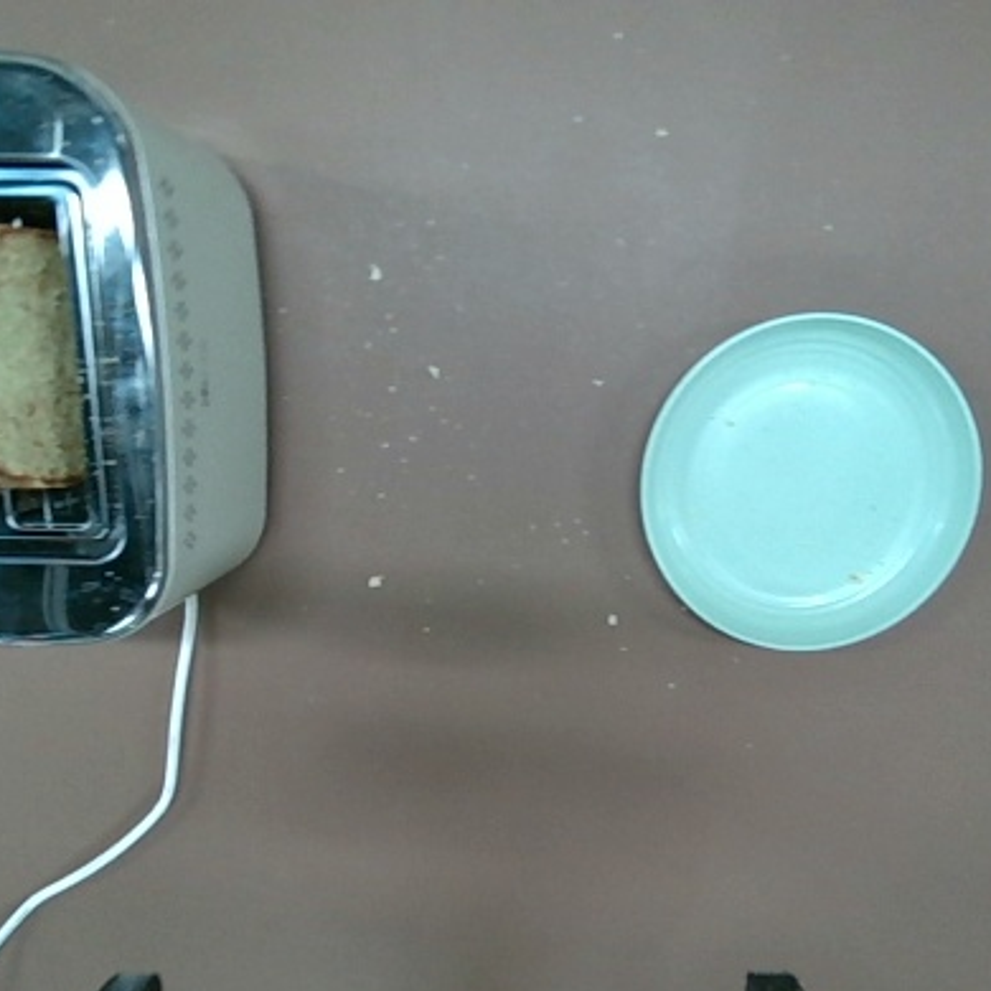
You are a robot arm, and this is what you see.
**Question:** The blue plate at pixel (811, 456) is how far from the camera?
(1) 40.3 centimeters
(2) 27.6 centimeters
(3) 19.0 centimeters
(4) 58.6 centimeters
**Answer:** (4)

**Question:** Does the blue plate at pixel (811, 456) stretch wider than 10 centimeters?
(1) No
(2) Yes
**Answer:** (2)

